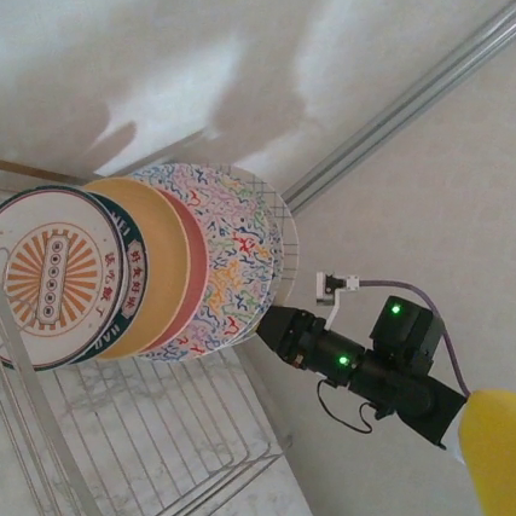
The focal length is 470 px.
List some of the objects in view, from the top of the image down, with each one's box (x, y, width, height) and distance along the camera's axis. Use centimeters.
- colorful patterned plate: [133, 164, 141, 197], 59.4 cm
- colorful patterned plate: [213, 166, 87, 178], 60.7 cm
- colorful patterned plate: [210, 166, 74, 178], 59.3 cm
- yellow plate: [83, 178, 107, 182], 48.7 cm
- colorful patterned plate: [145, 191, 64, 161], 50.1 cm
- colorful patterned plate: [75, 193, 74, 170], 44.8 cm

